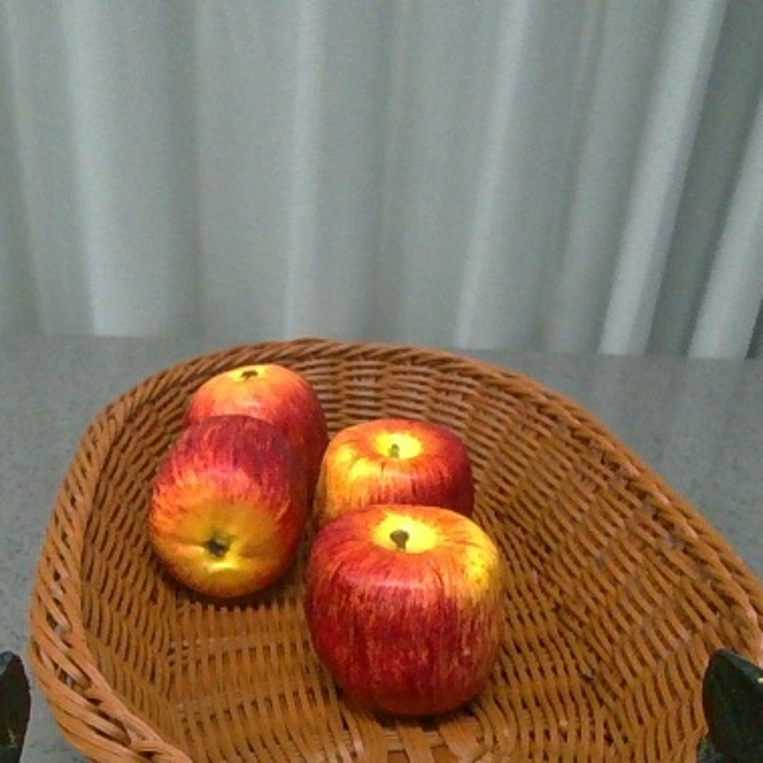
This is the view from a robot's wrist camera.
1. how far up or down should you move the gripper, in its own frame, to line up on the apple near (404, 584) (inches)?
down by 3.3
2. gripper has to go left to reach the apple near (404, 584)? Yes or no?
No.
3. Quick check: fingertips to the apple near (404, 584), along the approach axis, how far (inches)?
5.1
